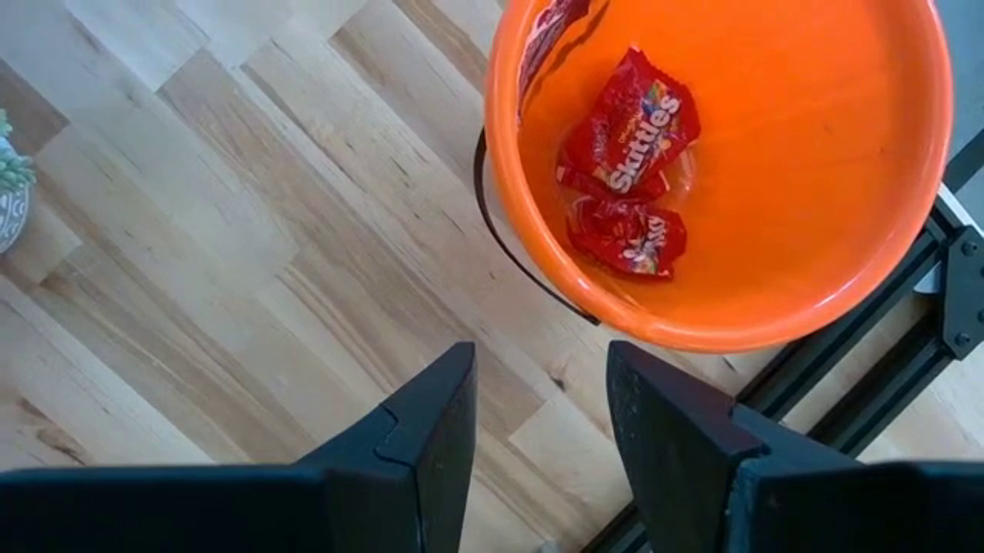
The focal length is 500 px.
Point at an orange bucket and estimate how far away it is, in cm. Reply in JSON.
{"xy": [738, 169], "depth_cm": 26.9}
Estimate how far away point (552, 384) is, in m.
0.31
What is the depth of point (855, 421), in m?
0.32
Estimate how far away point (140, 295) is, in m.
0.28
